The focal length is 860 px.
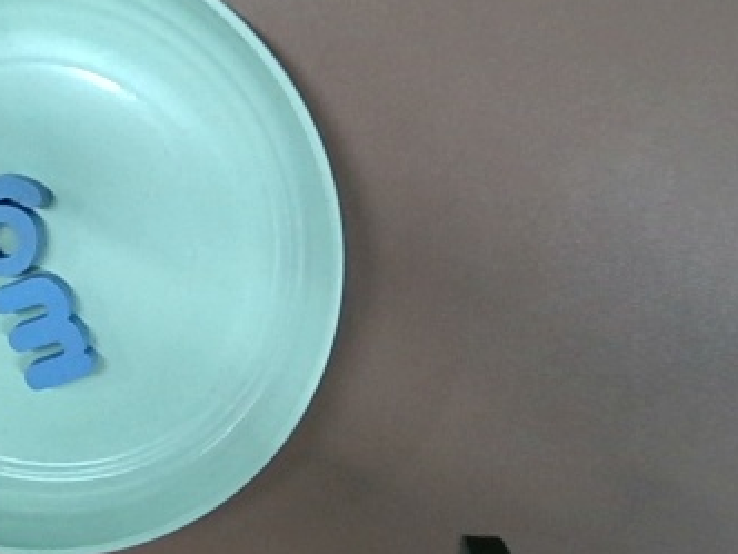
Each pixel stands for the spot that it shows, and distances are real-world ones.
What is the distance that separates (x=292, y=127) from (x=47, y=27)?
0.083m

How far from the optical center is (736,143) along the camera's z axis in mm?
288

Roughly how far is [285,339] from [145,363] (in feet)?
0.164

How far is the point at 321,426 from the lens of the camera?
0.300 meters

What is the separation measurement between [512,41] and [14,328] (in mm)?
185

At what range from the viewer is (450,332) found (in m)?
0.295

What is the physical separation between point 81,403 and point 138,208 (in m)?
0.071

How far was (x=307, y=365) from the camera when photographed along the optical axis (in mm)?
268

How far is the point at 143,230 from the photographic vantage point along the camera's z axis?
0.274 m

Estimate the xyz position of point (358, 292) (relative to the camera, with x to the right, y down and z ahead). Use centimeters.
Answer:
(-0.4, 0.5, 28.9)

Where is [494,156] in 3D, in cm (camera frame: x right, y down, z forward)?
(3.9, -3.9, 28.3)

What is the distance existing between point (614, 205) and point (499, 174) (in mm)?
39

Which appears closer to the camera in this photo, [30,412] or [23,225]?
[23,225]

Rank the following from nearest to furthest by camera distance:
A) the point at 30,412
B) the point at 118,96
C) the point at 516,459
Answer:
the point at 118,96, the point at 30,412, the point at 516,459

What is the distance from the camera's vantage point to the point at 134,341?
0.926 ft

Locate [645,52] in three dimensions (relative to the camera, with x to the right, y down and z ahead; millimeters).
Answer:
(85, -70, 279)

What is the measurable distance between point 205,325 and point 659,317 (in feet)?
0.494

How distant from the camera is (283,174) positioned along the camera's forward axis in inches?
10.43

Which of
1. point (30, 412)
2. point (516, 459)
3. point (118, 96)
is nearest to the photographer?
point (118, 96)

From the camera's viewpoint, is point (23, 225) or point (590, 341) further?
point (590, 341)

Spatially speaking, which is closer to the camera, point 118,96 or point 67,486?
point 118,96

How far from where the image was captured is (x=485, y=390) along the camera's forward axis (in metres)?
0.301

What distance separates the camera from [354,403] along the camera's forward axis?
299 mm
